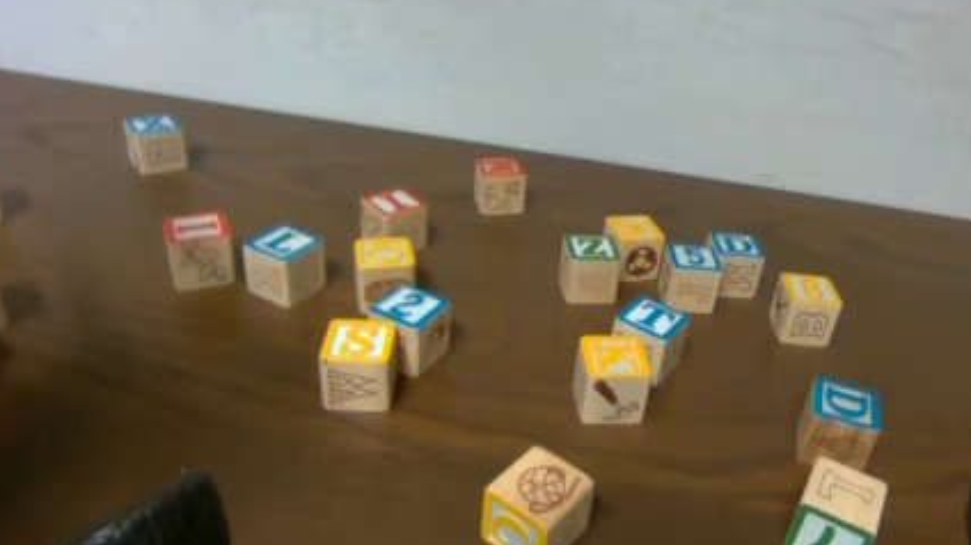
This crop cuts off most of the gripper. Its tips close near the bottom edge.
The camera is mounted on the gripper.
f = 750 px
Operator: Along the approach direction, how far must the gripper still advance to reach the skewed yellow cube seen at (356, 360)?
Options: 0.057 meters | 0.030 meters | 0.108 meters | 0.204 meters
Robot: 0.204 meters
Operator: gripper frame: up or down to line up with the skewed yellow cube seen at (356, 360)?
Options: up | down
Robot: down
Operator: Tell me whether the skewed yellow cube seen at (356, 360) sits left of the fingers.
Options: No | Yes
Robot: Yes
